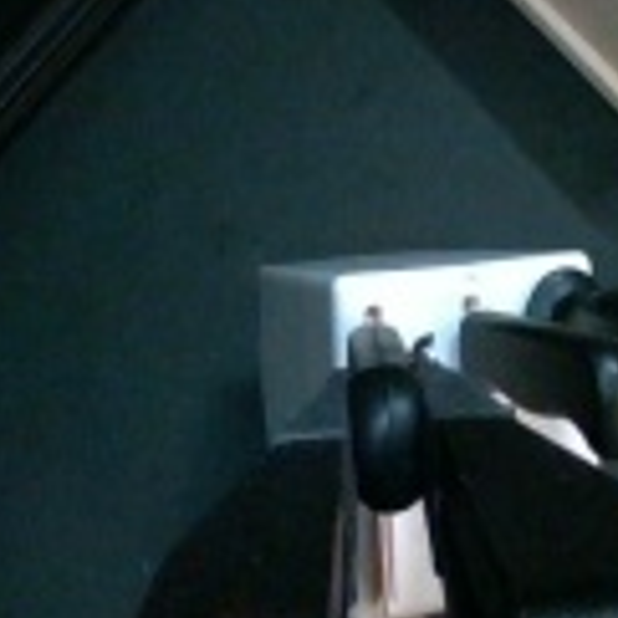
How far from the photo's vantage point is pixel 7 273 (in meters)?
0.37

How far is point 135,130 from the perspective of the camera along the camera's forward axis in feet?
1.29

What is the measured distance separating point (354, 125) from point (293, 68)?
0.04 m

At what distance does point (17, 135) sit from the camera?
0.39 m

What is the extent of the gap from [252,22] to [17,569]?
224 millimetres

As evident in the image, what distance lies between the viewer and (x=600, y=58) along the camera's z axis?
16.19 inches

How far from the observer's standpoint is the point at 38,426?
354mm

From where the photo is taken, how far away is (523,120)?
15.98 inches

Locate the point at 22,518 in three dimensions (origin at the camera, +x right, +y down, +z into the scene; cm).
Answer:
(-11.8, 6.5, 34.3)

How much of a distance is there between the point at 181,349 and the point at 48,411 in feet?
0.19

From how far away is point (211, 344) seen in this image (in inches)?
14.38

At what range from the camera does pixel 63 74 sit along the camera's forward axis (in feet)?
1.32

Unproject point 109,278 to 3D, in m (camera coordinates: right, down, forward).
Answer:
(-0.090, -0.011, 0.373)

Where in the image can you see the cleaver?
[385, 400]

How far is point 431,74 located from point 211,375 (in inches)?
6.43

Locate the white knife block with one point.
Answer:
[426, 334]
